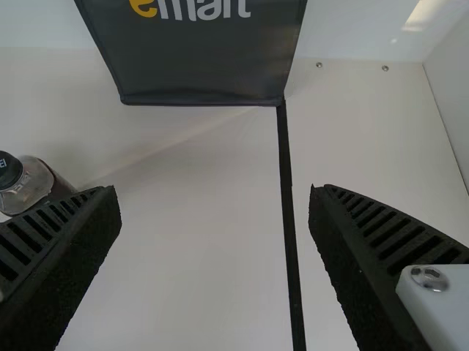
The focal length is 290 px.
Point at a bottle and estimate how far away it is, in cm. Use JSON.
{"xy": [30, 184], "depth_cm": 31.3}
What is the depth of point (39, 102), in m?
0.517
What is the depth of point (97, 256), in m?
0.096
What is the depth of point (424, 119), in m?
0.542
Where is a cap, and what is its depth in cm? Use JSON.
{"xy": [10, 164], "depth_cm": 29.1}
